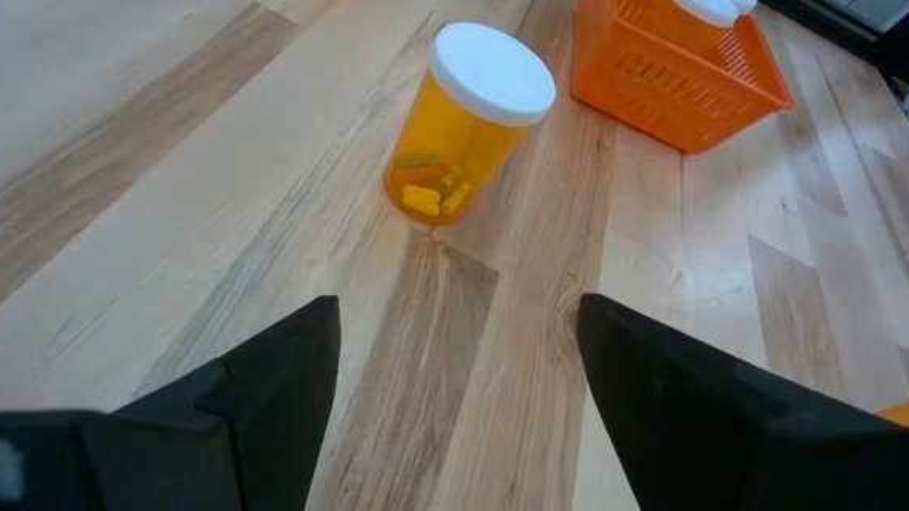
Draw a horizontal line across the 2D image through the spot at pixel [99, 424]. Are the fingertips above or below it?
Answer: above
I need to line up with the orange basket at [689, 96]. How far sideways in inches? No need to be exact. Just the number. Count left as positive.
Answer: -5
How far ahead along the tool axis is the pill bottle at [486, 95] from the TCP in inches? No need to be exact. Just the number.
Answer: 3
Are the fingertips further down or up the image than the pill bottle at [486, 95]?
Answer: down
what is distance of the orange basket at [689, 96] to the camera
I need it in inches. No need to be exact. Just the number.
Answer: 11
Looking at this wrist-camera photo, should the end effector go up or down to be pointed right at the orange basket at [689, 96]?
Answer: up
